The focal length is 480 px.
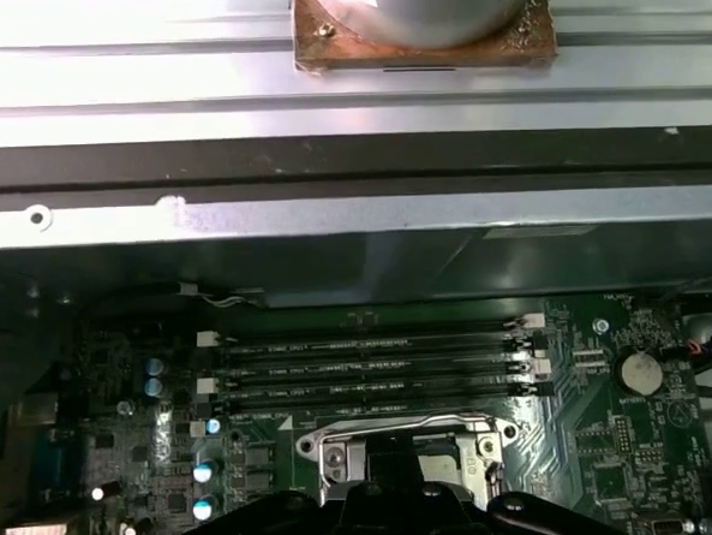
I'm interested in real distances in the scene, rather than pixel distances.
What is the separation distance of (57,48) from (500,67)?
0.866 ft

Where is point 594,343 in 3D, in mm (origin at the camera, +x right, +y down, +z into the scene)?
(118, 37, 231)

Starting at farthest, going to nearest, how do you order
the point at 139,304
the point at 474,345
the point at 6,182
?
the point at 474,345, the point at 139,304, the point at 6,182

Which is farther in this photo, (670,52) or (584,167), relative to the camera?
(670,52)

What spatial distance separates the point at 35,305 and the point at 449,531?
151 millimetres

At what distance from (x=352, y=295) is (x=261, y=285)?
0.042 meters

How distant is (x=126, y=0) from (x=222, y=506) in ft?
0.958

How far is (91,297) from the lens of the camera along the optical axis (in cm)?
18.7

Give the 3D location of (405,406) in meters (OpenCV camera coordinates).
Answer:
(0.023, 0.065, 0.220)

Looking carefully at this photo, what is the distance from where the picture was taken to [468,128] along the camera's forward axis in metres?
0.278

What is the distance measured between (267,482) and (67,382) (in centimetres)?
10.1

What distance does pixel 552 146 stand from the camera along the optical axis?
0.087 m

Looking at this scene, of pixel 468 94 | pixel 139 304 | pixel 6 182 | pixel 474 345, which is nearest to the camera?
pixel 6 182

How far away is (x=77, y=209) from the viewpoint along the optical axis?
84 millimetres

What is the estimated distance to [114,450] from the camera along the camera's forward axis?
0.702ft

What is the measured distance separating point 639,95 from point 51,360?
33.5 centimetres

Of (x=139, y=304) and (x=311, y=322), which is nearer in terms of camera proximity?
(x=139, y=304)

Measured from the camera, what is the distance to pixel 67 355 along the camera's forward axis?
8.58 inches

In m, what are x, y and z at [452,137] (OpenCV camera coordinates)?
(0.018, -0.024, 0.087)

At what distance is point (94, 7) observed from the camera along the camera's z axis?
28.9 cm

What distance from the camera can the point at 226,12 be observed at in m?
0.290

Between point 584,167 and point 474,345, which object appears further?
point 474,345

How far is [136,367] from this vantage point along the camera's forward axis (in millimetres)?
222
